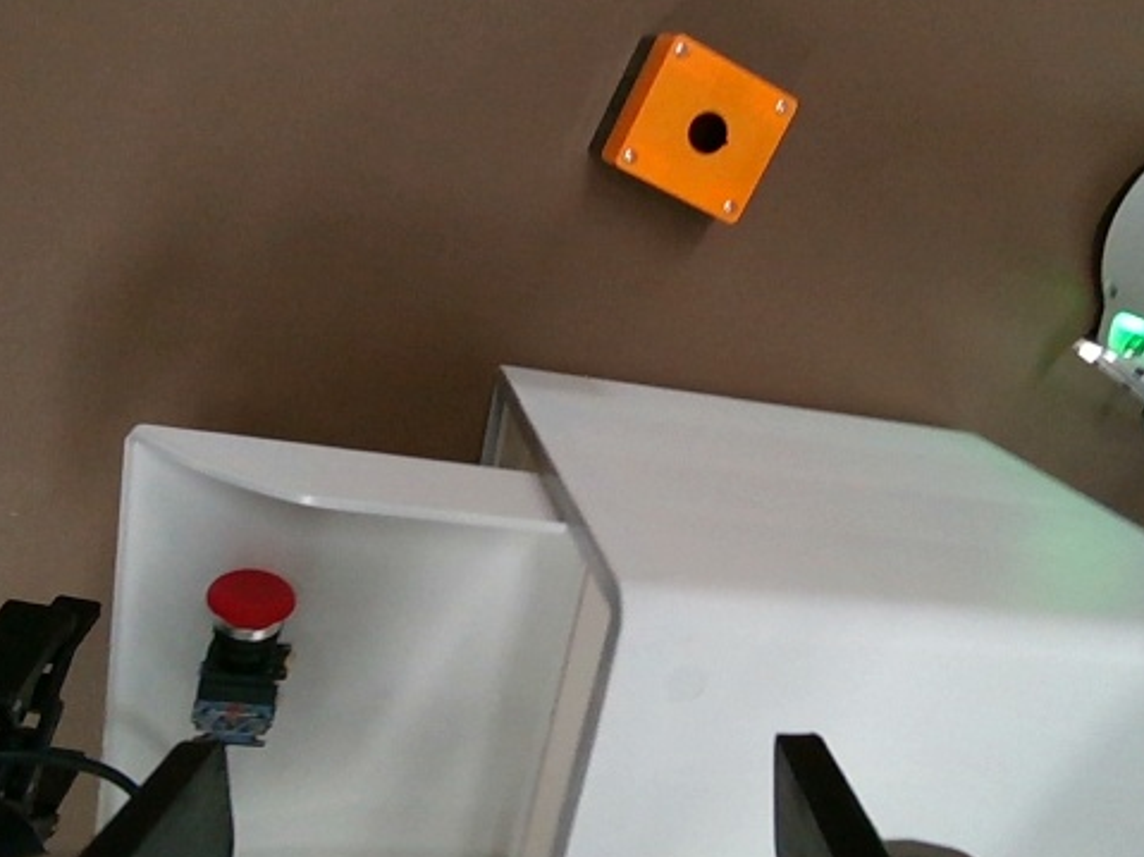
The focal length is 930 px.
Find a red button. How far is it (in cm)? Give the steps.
Position in the image: (249, 597)
Edges: (208, 599), (294, 599)
Size in the image = 294 − 208 = 86 px
Actual size ≈ 3.7 cm
Distance = focal length × actual size ÷ size in the image = 930 × 3.7 ÷ 86 = 40.0 cm
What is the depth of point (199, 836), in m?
0.14
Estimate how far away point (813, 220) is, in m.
0.59
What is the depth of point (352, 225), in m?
0.53
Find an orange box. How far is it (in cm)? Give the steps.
Position in the image: (698, 127)
Edges: (631, 91), (769, 162)
Size in the image = √((769 − 631)² + (162 − 91)²) = 155 px
Actual size ≈ 8.5 cm
Distance = focal length × actual size ÷ size in the image = 930 × 8.5 ÷ 155 = 51.0 cm
